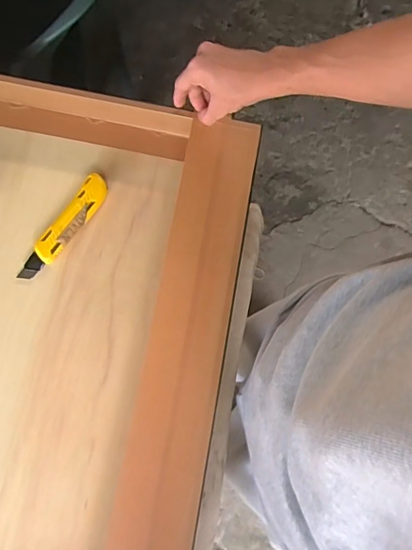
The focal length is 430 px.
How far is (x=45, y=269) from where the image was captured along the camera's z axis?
546mm

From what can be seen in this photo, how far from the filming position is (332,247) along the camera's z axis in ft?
4.622

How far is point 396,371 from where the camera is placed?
24.6 centimetres

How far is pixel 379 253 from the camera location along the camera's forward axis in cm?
140.4

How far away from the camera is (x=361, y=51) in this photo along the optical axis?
1.267ft

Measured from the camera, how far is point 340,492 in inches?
10.63

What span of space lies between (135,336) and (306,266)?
948mm

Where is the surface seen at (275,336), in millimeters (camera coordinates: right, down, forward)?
(70, 62, 434)

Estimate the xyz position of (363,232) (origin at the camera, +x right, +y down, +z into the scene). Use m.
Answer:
(0.520, -0.139, 1.433)

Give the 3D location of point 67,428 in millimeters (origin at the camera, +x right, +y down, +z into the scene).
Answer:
(-163, 181, 511)

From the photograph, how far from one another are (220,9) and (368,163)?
0.779 meters

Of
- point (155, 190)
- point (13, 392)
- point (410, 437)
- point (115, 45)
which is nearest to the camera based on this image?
point (410, 437)

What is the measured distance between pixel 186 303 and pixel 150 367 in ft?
0.271

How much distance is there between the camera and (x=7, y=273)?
54.6cm

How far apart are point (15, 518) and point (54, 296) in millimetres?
256

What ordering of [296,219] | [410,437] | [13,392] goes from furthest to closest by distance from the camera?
[296,219] > [13,392] > [410,437]

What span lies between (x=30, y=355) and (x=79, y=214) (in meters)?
0.183

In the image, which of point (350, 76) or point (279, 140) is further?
point (279, 140)

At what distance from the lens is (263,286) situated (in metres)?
1.344

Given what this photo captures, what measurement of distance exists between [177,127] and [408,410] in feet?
1.628

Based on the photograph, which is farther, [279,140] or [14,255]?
[279,140]

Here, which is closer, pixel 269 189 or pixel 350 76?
pixel 350 76

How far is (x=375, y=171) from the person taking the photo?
1.483 meters
